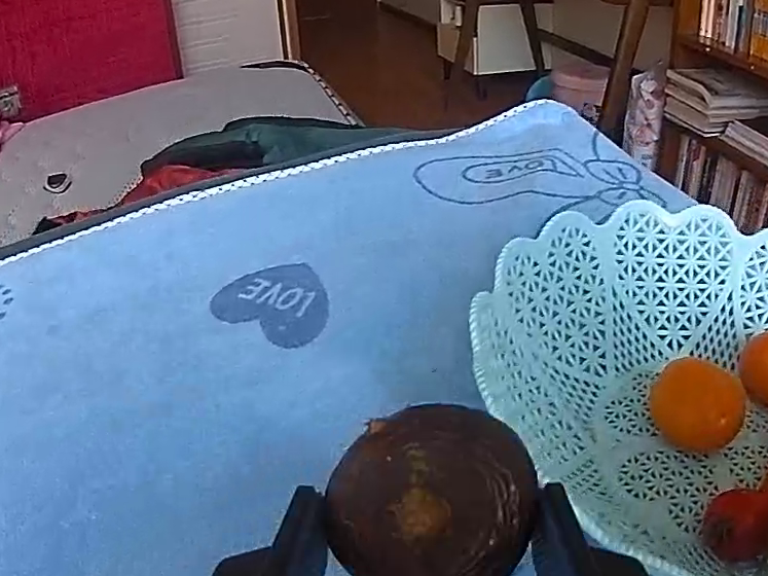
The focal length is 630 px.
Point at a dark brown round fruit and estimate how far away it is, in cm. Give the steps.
Location: (433, 498)
Edge pixels: (355, 442), (510, 573)
Apparent size = sqrt((510 - 355)^2 + (573 - 442)^2) = 203 px
Actual size ≈ 3.8 cm
Depth = focal length * actual size / apparent size = 630 * 3.8 / 203 = 11.8 cm
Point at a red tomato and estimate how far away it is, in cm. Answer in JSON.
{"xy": [735, 526], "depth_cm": 19.3}
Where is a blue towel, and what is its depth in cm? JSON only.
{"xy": [33, 452], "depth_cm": 25.5}
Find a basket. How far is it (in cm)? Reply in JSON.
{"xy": [587, 308], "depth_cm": 28.8}
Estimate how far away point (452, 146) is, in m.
0.48
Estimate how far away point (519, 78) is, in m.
2.79
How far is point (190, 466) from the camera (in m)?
0.25
